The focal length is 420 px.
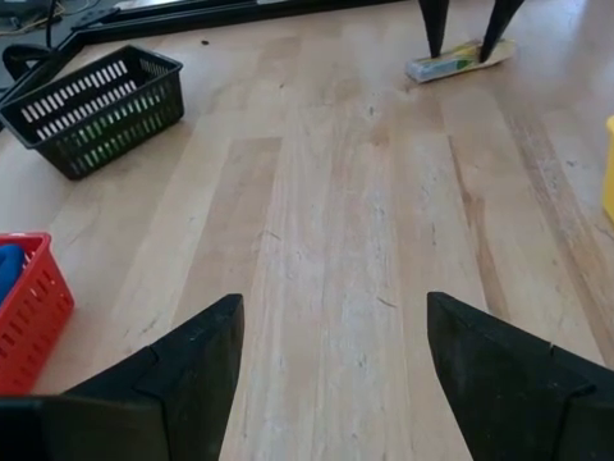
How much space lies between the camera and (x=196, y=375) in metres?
0.070

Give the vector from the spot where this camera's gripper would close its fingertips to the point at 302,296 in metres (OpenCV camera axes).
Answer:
(-0.010, 0.020, 0.149)

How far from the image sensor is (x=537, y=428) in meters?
0.066

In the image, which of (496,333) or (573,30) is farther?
(573,30)

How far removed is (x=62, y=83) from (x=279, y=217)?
28.9cm

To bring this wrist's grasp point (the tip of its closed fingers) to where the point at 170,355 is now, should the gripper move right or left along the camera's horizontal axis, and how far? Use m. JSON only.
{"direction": "left", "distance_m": 0.030}

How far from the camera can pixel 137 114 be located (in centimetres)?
38.0

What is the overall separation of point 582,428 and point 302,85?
42.0 centimetres

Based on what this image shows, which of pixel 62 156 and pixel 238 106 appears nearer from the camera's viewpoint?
pixel 62 156

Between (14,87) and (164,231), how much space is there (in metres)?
0.375

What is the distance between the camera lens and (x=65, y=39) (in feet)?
1.957

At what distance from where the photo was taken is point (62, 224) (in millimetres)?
338

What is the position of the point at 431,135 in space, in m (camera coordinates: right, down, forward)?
(0.103, -0.079, 0.347)

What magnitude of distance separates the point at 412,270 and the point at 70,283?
9.45 inches

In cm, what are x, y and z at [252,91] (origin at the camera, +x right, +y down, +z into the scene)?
(-5.8, -14.8, 44.1)

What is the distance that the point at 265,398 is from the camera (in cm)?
21.9

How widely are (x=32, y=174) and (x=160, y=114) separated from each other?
14.0 cm

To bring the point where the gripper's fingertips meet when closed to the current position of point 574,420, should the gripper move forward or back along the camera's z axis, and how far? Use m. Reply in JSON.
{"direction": "back", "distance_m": 0.052}

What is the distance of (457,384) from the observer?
0.297 feet

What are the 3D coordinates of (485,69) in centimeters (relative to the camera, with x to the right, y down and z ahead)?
(17.1, -15.4, 40.3)

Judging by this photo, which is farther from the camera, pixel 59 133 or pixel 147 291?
pixel 59 133

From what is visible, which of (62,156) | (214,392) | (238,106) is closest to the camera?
(214,392)

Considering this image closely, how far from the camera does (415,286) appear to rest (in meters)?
0.252

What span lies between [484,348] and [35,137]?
1.499 ft

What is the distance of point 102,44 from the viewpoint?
2.002 ft

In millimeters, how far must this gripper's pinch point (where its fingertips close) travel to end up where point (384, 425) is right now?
125

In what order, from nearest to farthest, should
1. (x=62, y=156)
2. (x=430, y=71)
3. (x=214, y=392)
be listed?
(x=214, y=392) → (x=62, y=156) → (x=430, y=71)
